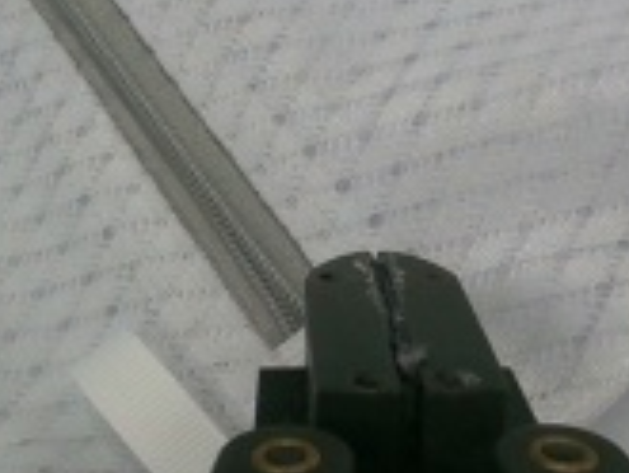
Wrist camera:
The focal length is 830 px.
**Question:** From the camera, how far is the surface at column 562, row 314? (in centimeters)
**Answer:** The camera is 10.7 centimeters from the surface at column 562, row 314.

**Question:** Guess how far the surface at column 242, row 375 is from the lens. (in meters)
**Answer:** That's 0.102 meters.

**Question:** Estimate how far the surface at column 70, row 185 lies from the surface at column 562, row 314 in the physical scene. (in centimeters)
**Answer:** They're about 8.1 centimeters apart.

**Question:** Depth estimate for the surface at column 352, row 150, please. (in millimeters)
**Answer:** It's about 132 millimeters away.

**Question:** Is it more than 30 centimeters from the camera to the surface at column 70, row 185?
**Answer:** no

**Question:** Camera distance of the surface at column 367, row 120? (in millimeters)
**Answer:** Estimated at 134 millimeters.

